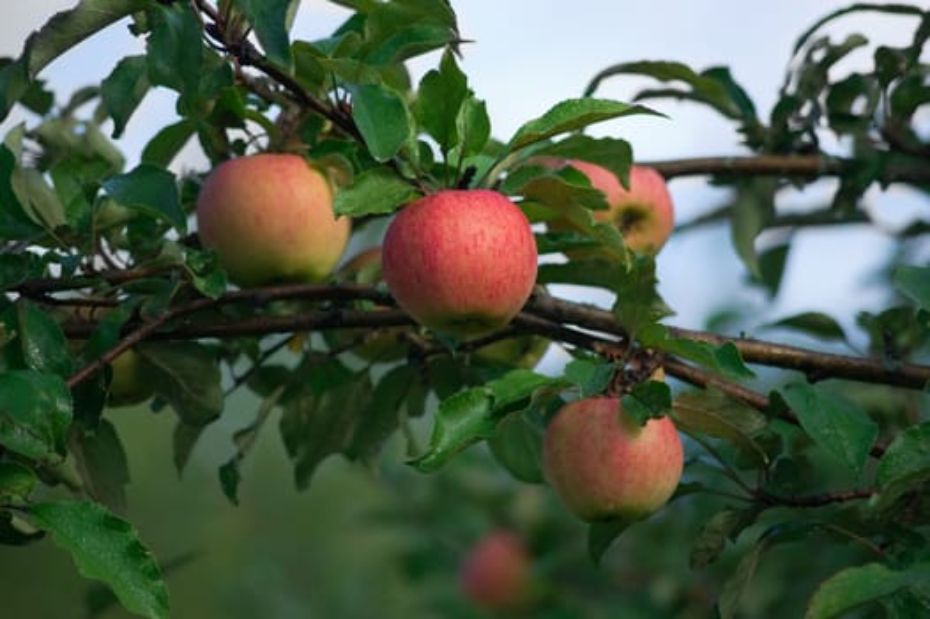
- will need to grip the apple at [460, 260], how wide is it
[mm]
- Looks like 67 mm.
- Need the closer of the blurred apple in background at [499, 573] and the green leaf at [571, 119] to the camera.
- The green leaf is nearer the lens.
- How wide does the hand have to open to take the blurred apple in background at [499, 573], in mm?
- Maybe 64 mm.
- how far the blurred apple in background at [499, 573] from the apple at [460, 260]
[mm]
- 1019 mm or so.
